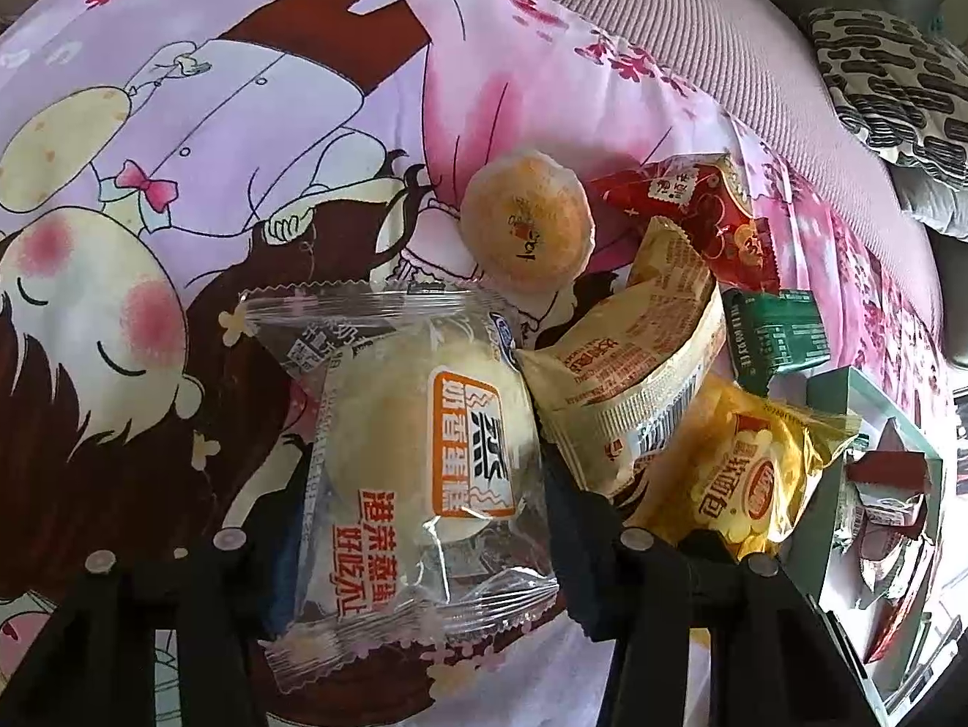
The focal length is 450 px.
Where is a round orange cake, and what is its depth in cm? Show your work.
Pixel: (529, 217)
Endpoints: (489, 162), (569, 287)
Span in the image = √((569 − 489)² + (287 − 162)²) = 148 px
Real span ≈ 4.8 cm
Distance = focal length × real span / span in the image = 450 × 4.8 / 148 = 14.6 cm
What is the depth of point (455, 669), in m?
0.117
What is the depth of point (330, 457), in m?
0.087
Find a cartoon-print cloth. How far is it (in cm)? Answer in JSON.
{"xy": [136, 201], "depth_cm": 12.3}
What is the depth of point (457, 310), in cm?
11.6
